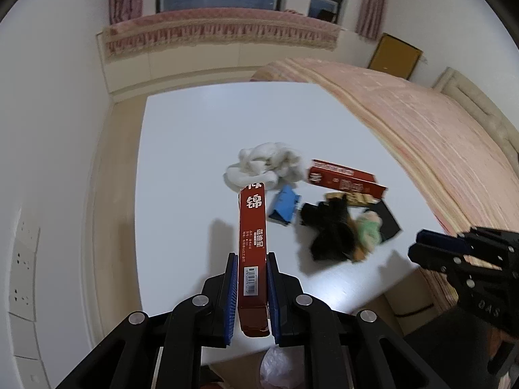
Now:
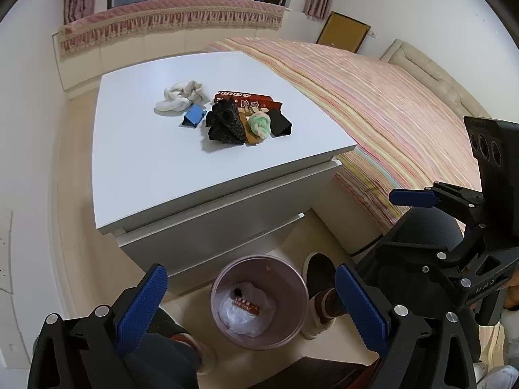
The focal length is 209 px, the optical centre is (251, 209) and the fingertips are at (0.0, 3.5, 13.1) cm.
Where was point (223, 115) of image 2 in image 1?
[337, 227]
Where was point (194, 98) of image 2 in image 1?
[285, 175]
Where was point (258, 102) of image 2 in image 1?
[362, 185]
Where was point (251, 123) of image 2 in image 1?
[360, 229]
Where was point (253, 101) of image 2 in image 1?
[356, 182]
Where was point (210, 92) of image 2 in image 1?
[303, 163]
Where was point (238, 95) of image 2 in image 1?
[339, 171]
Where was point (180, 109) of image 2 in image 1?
[264, 188]
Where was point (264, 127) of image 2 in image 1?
[374, 236]
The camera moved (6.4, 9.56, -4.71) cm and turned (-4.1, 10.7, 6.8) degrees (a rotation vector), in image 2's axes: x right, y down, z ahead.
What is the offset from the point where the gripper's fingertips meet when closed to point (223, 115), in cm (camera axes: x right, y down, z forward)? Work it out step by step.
Same point in image 1: (337, 227)
Lens distortion: too large to triangulate
Depth by eye ≈ 19.6 cm
Right of the camera ≈ -2.8 cm
Down from the camera ≈ -9.6 cm
From the fingertips = (right, down, depth) - fingertips = (-2.8, -9.6, 19.6) - (0.0, 3.5, 13.1) = (-2.8, -13.1, 6.5) cm
Between the fingers? no
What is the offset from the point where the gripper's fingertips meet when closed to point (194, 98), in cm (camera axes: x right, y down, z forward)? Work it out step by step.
Same point in image 1: (285, 175)
Lens distortion: too large to triangulate
Depth by eye ≈ 23.1 cm
Right of the camera ≈ -7.2 cm
Down from the camera ≈ -14.1 cm
From the fingertips = (right, down, depth) - fingertips = (-7.2, -14.1, 23.1) - (0.0, 3.5, 13.1) = (-7.2, -17.6, 10.0) cm
Between the fingers? no
